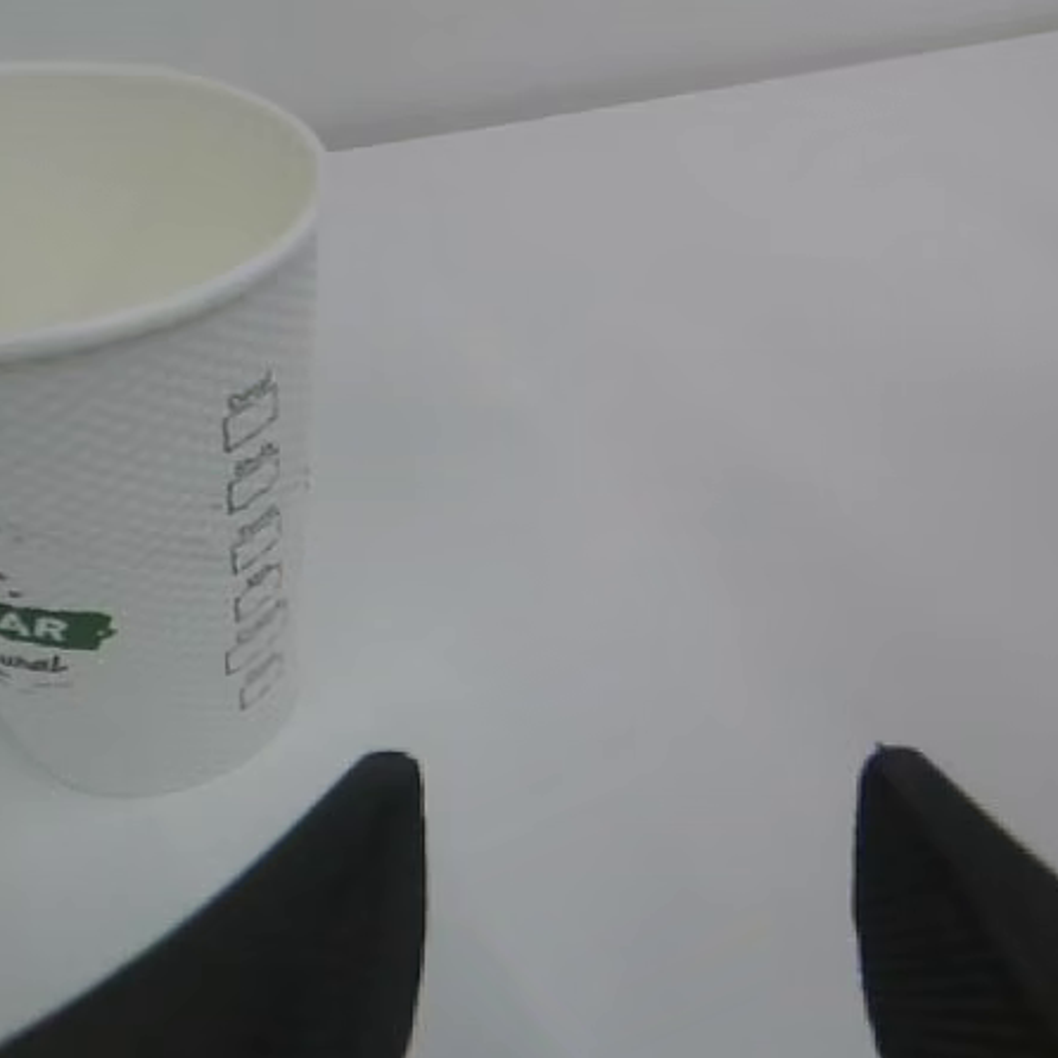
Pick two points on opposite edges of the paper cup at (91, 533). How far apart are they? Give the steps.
True size ≈ 13.0 cm
Opposite edges: (91, 69), (91, 791)
Apparent size = 791 − 69 = 722 px
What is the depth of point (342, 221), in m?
0.39
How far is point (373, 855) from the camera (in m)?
0.10
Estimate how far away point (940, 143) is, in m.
0.49
